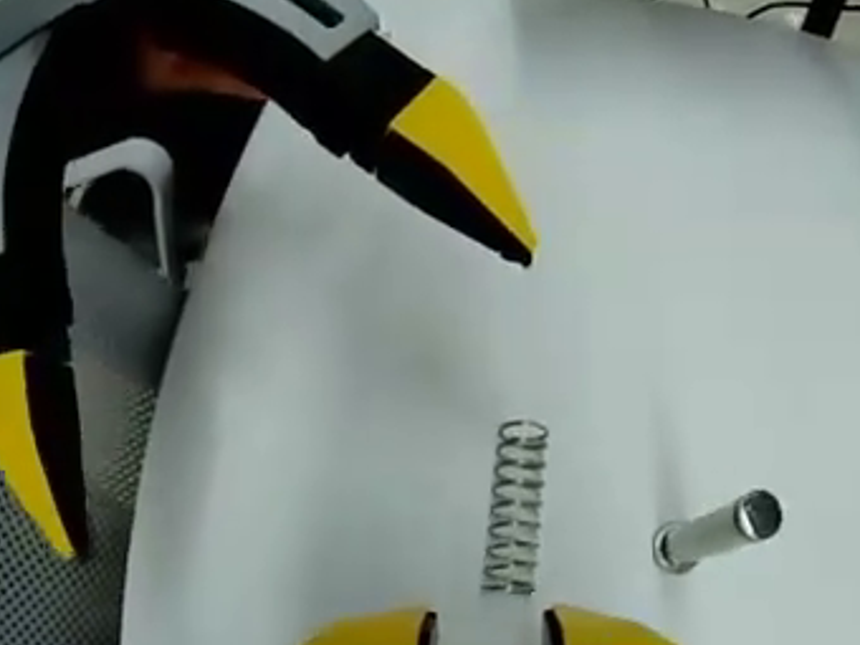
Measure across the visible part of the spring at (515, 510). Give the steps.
Actual size ≈ 5.4 cm
Edge pixels: (507, 593), (524, 422)
Apparent size = √((524 − 507)² + (593 − 422)²) = 172 px
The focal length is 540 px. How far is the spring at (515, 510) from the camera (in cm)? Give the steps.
Distance = focal length × actual size ÷ apparent size = 540 × 5.4 ÷ 172 = 17.0 cm
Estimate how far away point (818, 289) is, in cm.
19.2
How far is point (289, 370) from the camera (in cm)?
18.2
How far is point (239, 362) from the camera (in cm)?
18.4
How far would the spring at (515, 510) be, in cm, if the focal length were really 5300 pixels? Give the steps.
Distance = focal length × actual size ÷ apparent size = 5300 × 5.4 ÷ 172 = 166.4 cm
